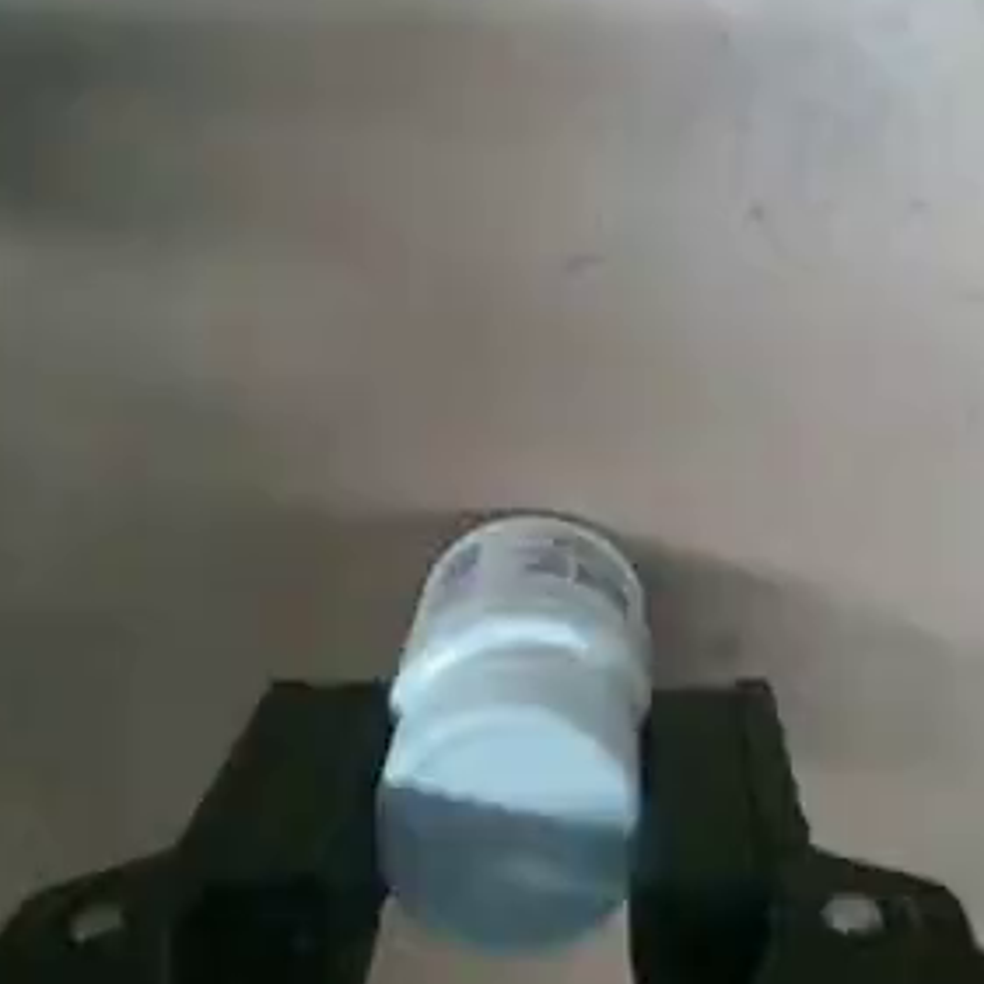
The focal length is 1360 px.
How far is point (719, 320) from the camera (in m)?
0.187
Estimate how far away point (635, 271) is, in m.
0.185
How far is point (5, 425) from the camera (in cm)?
18.7
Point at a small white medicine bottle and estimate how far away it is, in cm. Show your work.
Position in the image: (516, 730)
Edge pixels: (391, 718), (639, 740)
Span in the image = √((639 − 391)² + (740 − 718)²) = 249 px
Real span ≈ 2.5 cm
Depth = focal length × real span ÷ span in the image = 1360 × 2.5 ÷ 249 = 13.7 cm
